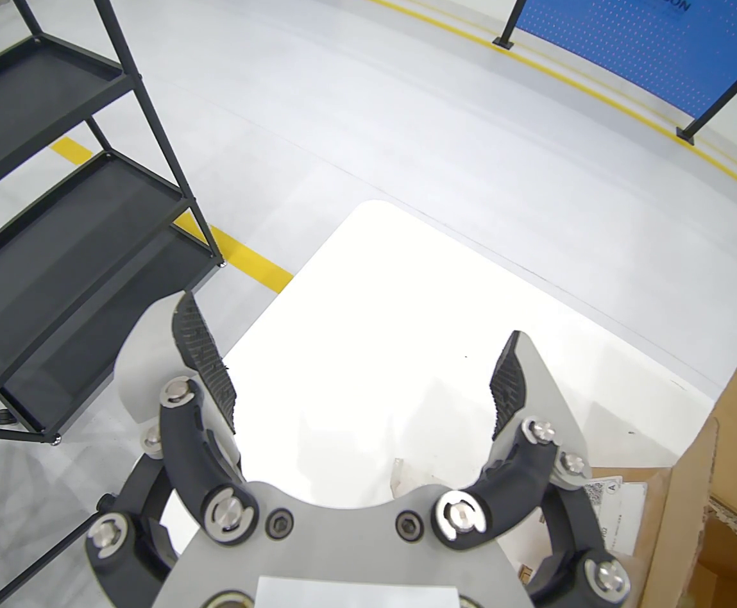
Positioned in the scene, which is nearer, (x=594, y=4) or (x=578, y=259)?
(x=578, y=259)

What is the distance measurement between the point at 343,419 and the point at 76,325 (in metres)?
1.06

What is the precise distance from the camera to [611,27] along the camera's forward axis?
6.122 feet

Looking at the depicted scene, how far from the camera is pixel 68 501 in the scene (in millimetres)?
730

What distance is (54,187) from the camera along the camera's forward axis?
759 millimetres

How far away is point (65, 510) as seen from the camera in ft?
2.36

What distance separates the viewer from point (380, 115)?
5.345 feet

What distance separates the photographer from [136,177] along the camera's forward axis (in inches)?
33.30

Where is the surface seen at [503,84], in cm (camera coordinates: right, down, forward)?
(84.2, -137.1, 194.7)

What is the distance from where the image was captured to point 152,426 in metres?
0.07

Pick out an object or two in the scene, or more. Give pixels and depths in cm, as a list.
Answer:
- blue panel [635,36]: 184.6 cm

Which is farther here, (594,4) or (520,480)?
(594,4)

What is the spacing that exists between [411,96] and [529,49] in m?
1.20

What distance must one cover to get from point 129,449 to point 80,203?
74.0cm

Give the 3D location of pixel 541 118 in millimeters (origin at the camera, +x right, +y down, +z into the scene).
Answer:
(1018, -1087, 1851)

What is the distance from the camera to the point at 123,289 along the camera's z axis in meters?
0.97

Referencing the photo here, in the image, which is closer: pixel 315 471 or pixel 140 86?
pixel 315 471

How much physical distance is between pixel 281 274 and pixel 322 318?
73.9 cm
